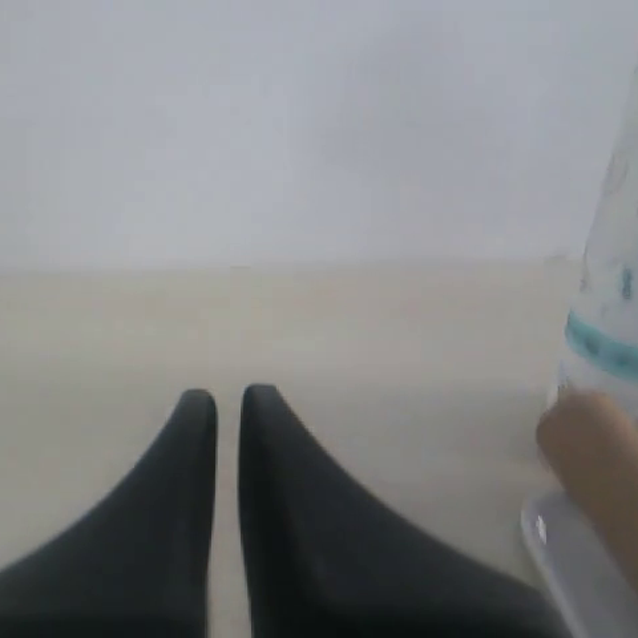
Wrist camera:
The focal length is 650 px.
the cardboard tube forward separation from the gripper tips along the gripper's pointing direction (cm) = 19.5
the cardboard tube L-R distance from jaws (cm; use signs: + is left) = -19.1
